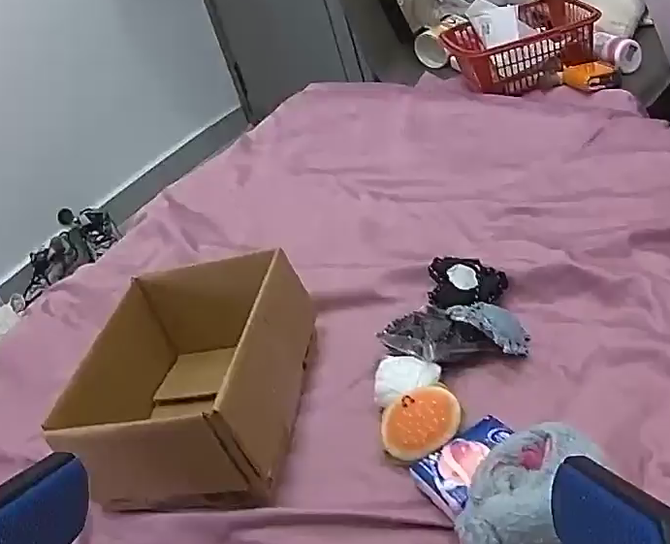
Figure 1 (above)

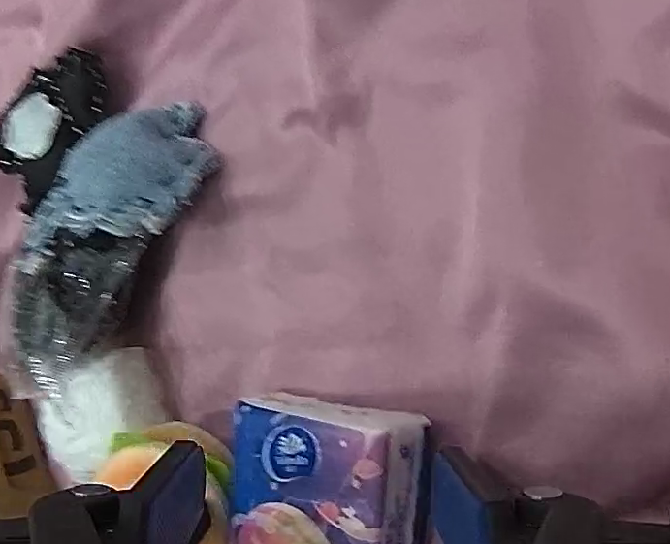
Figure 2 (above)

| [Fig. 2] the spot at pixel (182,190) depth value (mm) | 193 |
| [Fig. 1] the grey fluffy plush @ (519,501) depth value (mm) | 377 |
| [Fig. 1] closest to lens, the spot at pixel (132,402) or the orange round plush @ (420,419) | orange round plush @ (420,419) |
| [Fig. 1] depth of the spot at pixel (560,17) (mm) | 960 |
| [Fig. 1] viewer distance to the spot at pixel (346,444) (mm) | 517 |
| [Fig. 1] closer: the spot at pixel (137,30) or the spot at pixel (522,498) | spot at pixel (522,498) |
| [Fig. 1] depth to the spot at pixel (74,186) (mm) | 1769 |
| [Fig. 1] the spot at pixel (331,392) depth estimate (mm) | 561 |
